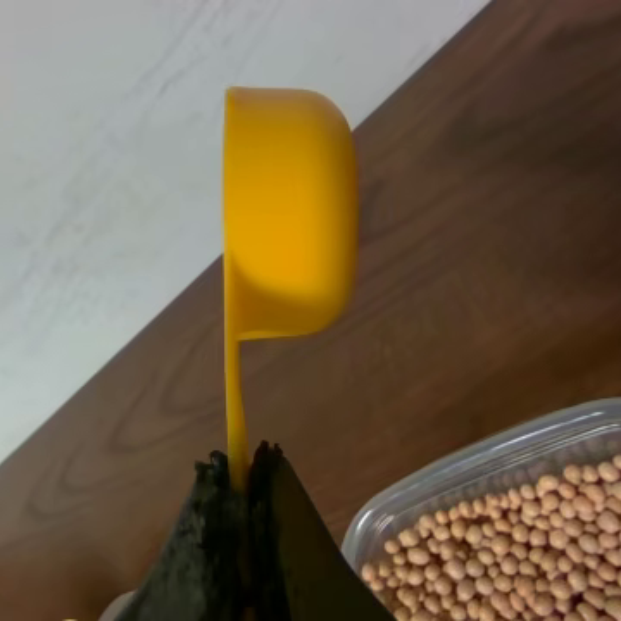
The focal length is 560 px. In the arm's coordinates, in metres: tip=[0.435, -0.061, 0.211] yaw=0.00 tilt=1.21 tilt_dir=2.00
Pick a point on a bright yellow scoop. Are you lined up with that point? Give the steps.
Bright yellow scoop: at (290, 163)
Spot straight below the gripper: (610, 600)
Gap right in the picture: about 0.022 m, ignoring height (the point only appears left of the landing spot because of the viewpoint)
Gap up in the picture: about 0.065 m
Picture right, in the arm's axes = (cos(yaw), sin(yaw)) = (cos(0.00), sin(0.00)) = (1.000, 0.000)
Picture up, in the arm's axes = (-sin(yaw), cos(yaw)) = (0.000, 1.000)
Move = gap right * picture right + gap up * picture up = 0.022 * (1.000, 0.000) + 0.065 * (0.000, 1.000) = (0.022, 0.065) m
Target = tip + move = (0.435, -0.061) + (0.022, 0.065) = (0.457, 0.004) m
Distance to move = sqrt(0.022^2 + 0.065^2) = 0.069 m
Lined up (within 0.02 m)? 0.069 >= 0.02, so no
